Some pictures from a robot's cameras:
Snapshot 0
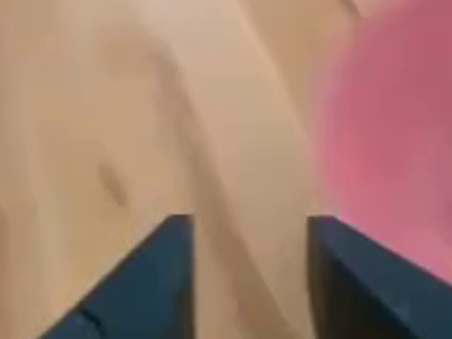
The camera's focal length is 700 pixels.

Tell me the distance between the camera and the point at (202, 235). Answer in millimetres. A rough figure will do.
Approx. 309 millimeters.
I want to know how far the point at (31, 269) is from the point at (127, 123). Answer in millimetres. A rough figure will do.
Approx. 85 millimeters.
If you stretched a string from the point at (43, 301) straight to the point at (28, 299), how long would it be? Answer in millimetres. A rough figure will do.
Approx. 8 millimeters.
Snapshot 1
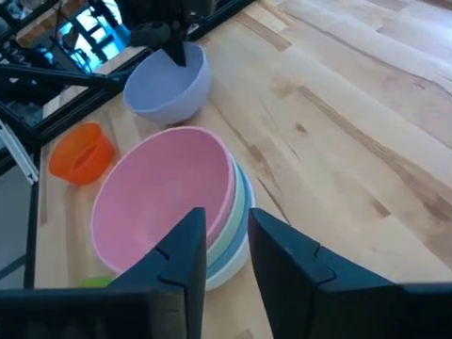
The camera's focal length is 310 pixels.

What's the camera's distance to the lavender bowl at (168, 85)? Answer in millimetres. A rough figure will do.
Approx. 552 millimeters.
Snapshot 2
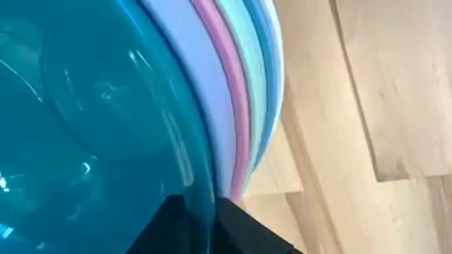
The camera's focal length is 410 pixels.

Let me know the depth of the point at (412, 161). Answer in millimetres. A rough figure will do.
Approx. 247 millimeters.
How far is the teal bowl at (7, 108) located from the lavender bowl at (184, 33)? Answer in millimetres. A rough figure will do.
Approx. 110 millimeters.
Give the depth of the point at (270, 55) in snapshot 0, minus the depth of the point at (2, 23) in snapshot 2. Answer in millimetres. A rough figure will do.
202 millimeters.
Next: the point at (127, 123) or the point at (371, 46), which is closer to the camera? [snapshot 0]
The point at (371, 46).
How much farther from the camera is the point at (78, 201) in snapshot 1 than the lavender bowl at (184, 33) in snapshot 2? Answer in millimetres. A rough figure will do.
411 millimeters.
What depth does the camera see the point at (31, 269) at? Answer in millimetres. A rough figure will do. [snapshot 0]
Approx. 324 millimeters.
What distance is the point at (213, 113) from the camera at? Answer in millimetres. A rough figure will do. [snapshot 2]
Approx. 100 millimeters.
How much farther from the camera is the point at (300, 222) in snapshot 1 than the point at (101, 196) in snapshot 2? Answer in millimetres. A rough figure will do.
168 millimeters.
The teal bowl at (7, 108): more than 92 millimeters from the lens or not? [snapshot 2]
Yes.
